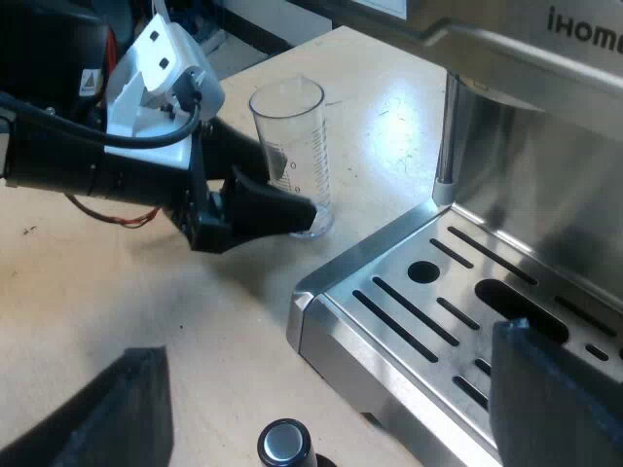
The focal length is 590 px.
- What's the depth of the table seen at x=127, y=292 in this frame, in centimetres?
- 44.9 cm.
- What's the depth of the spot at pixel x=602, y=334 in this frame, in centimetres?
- 31.2 cm.
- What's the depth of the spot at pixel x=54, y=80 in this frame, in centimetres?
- 30.9 cm.
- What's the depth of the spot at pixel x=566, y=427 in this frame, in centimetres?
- 8.6 cm.
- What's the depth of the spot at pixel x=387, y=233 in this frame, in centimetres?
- 38.8 cm.
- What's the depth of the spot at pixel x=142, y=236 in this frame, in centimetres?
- 49.4 cm.
